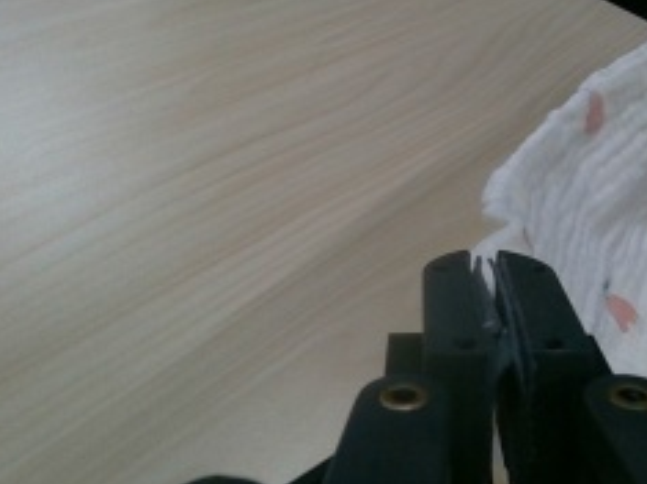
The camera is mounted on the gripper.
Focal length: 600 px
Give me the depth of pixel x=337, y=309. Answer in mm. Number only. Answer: 241
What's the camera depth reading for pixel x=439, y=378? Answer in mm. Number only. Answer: 78
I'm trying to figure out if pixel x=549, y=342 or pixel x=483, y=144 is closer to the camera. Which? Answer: pixel x=549, y=342
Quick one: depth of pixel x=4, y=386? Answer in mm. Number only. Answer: 209
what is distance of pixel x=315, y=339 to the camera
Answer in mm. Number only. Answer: 231
